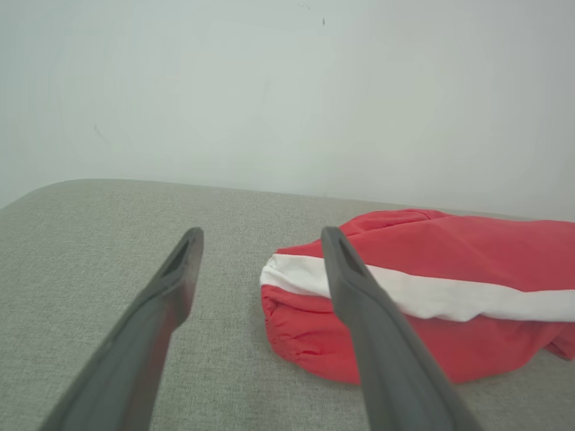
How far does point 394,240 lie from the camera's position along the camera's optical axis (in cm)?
22.6

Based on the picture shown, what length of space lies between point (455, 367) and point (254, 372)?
134 millimetres

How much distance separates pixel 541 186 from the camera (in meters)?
0.656

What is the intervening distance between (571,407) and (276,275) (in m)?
0.226

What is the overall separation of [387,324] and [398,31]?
577mm

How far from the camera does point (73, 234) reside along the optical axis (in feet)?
0.949

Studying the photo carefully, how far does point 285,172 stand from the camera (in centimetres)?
60.5

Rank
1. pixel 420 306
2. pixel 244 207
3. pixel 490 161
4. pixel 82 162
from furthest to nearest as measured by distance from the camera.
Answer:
pixel 490 161 > pixel 82 162 > pixel 244 207 > pixel 420 306

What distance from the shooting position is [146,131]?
549 millimetres

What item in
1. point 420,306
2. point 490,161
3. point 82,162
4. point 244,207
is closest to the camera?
point 420,306

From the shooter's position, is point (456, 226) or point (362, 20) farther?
point (362, 20)

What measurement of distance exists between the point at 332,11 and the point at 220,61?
0.199 m

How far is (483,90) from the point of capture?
565 mm

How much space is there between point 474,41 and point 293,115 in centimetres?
32.5

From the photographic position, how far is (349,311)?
0.083 m

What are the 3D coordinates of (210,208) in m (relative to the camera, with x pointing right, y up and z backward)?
(-0.098, 0.009, -0.368)

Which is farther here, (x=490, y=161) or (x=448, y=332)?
(x=490, y=161)

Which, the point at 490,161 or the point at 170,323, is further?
the point at 490,161

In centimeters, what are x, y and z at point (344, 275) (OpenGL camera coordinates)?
(1.6, -1.7, -8.6)

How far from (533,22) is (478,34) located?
94mm

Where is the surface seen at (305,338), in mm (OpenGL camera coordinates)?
(11, -79, -186)

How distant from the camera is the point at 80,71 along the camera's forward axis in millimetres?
497

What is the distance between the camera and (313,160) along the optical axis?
0.599m
